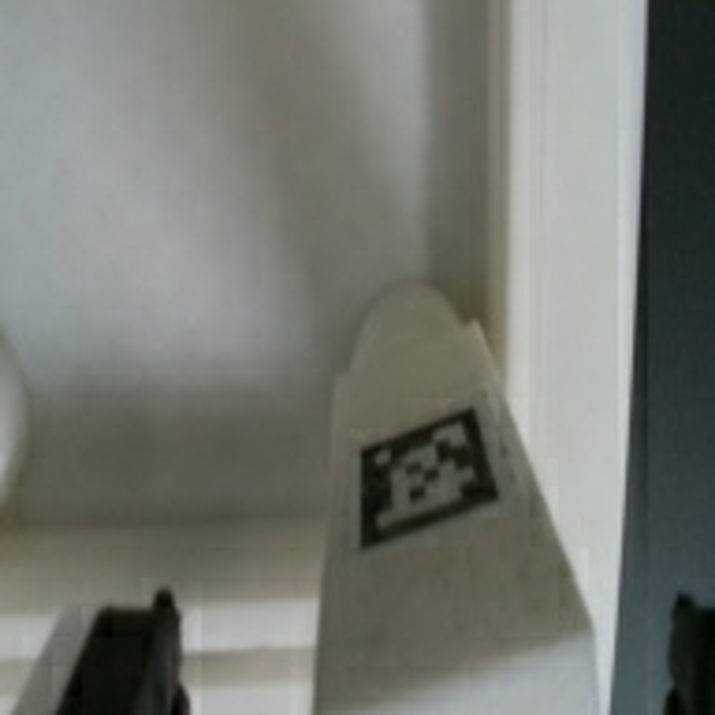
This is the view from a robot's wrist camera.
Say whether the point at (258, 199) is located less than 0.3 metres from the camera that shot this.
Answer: Yes.
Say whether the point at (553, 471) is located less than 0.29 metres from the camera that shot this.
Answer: Yes.
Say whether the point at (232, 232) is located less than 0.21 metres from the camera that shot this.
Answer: Yes.
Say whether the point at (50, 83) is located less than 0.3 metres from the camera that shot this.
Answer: Yes.
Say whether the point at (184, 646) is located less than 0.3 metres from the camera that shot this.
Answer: Yes.
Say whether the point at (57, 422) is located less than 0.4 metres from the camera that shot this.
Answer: Yes.
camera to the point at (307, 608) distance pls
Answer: Estimated at 0.136 metres.
